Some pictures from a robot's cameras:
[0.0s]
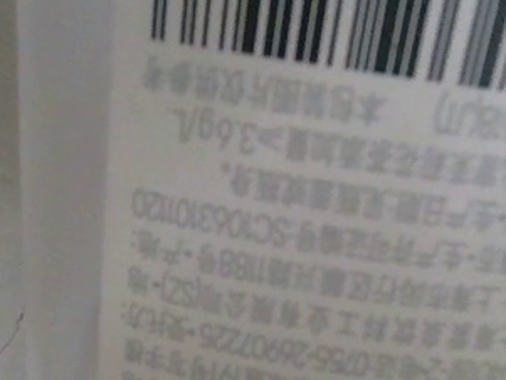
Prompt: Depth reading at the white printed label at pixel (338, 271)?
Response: Roughly 50 millimetres

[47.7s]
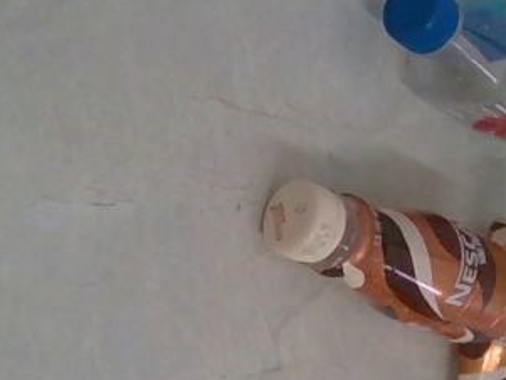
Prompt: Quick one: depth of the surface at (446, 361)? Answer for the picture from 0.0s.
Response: Roughly 51 millimetres

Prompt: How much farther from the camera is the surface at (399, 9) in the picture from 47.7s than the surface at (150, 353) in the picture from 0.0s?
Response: 256 millimetres

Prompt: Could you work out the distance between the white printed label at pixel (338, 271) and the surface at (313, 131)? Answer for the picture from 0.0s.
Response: Roughly 11 millimetres

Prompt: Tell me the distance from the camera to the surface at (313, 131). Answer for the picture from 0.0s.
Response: Roughly 48 millimetres

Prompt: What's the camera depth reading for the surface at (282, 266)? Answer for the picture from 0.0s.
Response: Roughly 50 millimetres

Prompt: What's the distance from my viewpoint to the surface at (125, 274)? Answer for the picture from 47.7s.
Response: Roughly 229 millimetres

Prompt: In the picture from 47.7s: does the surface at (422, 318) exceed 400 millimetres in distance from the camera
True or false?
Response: False

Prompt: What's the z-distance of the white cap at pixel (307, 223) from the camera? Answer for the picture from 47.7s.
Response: Roughly 262 millimetres

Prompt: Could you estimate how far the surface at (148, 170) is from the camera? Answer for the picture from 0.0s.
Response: Roughly 50 millimetres

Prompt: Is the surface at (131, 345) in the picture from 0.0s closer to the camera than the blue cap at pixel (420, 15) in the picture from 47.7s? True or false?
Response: True

